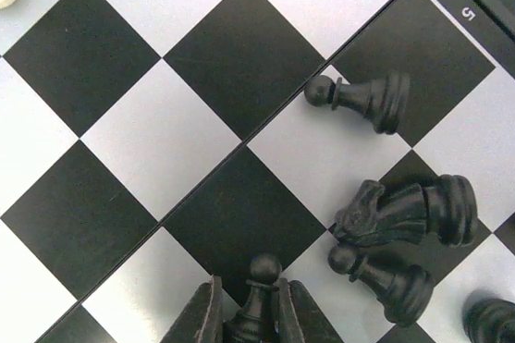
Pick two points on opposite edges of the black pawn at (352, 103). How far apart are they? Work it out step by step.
True span ≈ 2.3 cm
Endpoints: (309, 103), (406, 103)
Span in pixels = 406 − 309 = 97 px
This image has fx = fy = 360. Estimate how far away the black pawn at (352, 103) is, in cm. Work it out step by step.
Depth = focal length × true span ÷ span in pixels = 360 × 2.3 ÷ 97 = 8.5 cm
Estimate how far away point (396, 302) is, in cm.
8.6
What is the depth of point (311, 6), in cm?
9.7
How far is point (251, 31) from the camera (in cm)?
9.7
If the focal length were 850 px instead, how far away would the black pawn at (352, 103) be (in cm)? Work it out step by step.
Depth = focal length × true span ÷ span in pixels = 850 × 2.3 ÷ 97 = 20.2 cm
